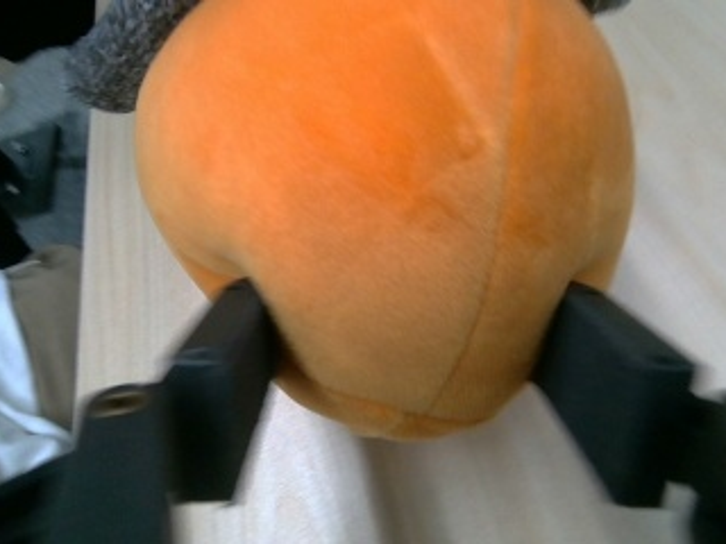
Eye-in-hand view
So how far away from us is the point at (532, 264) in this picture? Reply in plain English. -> From the viewpoint of this photo, the point at (532, 264) is 0.075m away.
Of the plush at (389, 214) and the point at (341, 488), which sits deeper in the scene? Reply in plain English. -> Looking at the plush at (389, 214) and the point at (341, 488), the one further back is the point at (341, 488).
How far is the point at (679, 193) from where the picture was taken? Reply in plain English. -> The point at (679, 193) lies at roughly 0.183m from the camera.
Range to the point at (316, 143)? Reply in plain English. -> Along the camera's viewing axis, the point at (316, 143) is 0.071m out.
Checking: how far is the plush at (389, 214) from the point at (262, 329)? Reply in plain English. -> Straight-line distance, the plush at (389, 214) to the point at (262, 329): 0.029m.
